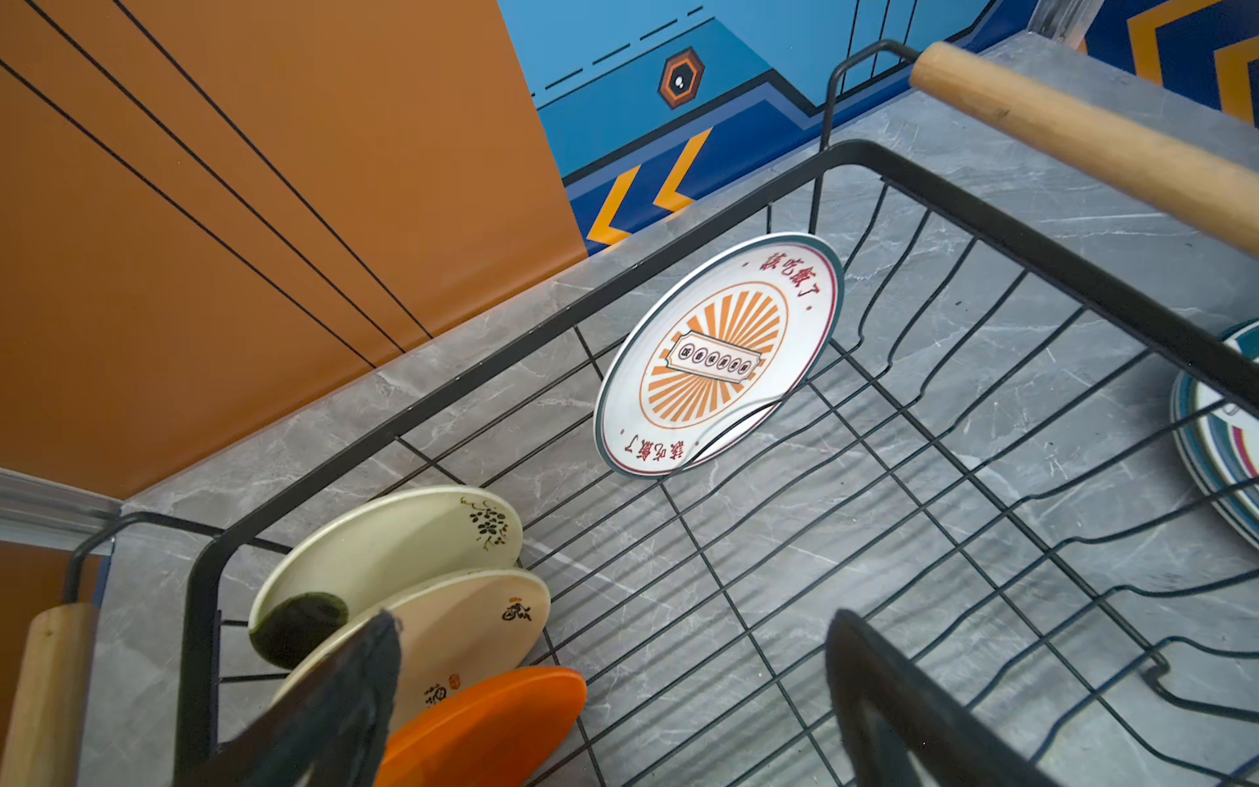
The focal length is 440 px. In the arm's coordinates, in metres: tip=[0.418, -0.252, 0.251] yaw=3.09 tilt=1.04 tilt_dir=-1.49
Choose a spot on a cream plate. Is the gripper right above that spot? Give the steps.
Cream plate: pixel (421, 534)
Spot straight below the gripper: (686, 668)
Error right in the picture ~ -0.151 m
Error up in the picture ~ 0.067 m
Picture right, in the arm's axes = (cos(yaw), sin(yaw)) = (cos(3.09), sin(3.09)) = (-0.999, 0.052)
Picture up, in the arm's axes = (-sin(yaw), cos(yaw)) = (-0.052, -0.999)
Move = error right * picture right + error up * picture up = -0.151 * (-0.999, 0.052) + 0.067 * (-0.052, -0.999) = (0.147, -0.075) m
New position = tip + move = (0.418, -0.252) + (0.147, -0.075) = (0.565, -0.327) m
Distance to move = sqrt(0.147**2 + (-0.075)**2) = 0.165 m
Lined up (within 0.02 m)? 0.165 >= 0.02, so no
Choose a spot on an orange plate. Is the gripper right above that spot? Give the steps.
Orange plate: pixel (479, 742)
Spot straight below the gripper: (686, 668)
Error right in the picture ~ -0.100 m
Error up in the picture ~ -0.030 m
Picture right, in the arm's axes = (cos(yaw), sin(yaw)) = (cos(3.09), sin(3.09)) = (-0.999, 0.052)
Picture up, in the arm's axes = (-sin(yaw), cos(yaw)) = (-0.052, -0.999)
Move = error right * picture right + error up * picture up = -0.100 * (-0.999, 0.052) + (-0.030) * (-0.052, -0.999) = (0.101, 0.025) m
New position = tip + move = (0.418, -0.252) + (0.101, 0.025) = (0.519, -0.227) m
Distance to move = sqrt(0.101**2 + 0.025**2) = 0.104 m
Lined up (within 0.02 m)? 0.104 >= 0.02, so no
